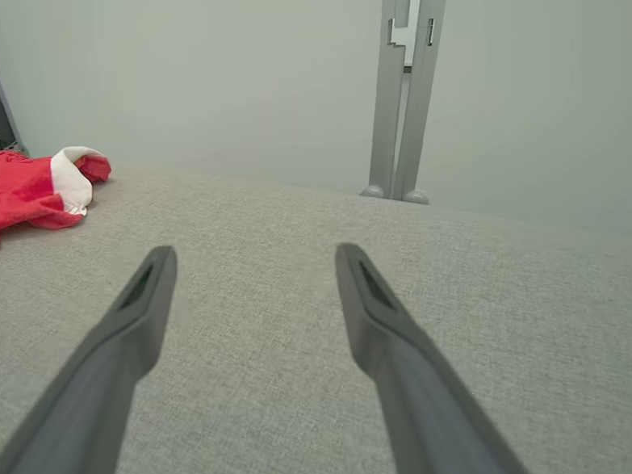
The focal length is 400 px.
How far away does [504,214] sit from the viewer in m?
0.671

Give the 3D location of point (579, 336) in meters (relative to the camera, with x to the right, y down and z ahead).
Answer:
(0.146, 0.056, 0.253)

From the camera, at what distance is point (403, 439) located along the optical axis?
0.234 ft

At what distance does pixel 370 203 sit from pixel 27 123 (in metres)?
1.009

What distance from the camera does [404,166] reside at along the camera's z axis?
690 millimetres

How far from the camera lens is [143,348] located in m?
0.079

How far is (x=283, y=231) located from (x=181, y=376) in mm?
158

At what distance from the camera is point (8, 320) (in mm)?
241

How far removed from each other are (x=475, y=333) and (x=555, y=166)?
0.467 m

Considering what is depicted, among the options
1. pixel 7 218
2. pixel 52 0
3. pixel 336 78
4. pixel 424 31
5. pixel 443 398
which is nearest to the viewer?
pixel 443 398

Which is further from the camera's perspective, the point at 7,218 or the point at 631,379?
the point at 7,218

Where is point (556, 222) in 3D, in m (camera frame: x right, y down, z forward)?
(0.348, -0.022, 0.653)

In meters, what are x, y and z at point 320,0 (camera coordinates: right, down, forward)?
(0.008, -0.353, 0.592)

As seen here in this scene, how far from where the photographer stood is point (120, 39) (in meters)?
0.721

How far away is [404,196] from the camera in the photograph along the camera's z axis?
0.712 m

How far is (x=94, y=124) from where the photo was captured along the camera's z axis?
2.800 feet

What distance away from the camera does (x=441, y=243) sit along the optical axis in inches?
13.08

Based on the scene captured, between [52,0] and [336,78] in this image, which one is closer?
[336,78]

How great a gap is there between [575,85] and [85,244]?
0.613 meters

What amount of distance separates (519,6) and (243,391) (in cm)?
57.1

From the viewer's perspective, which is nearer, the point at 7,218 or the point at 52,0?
the point at 7,218

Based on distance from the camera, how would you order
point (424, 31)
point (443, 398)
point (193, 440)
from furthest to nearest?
point (424, 31) → point (193, 440) → point (443, 398)

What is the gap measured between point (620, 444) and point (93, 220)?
394 mm
